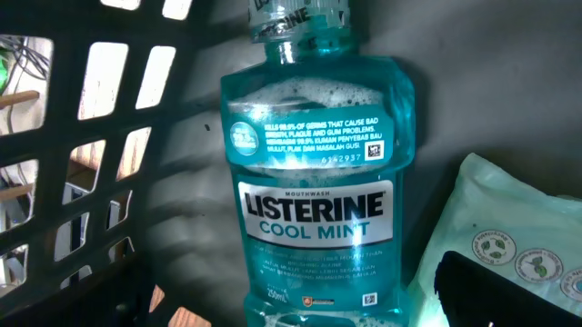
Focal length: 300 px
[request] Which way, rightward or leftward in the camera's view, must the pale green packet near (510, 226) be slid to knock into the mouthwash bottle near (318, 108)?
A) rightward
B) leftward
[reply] B
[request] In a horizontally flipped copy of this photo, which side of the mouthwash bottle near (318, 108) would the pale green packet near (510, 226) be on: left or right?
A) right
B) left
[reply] B
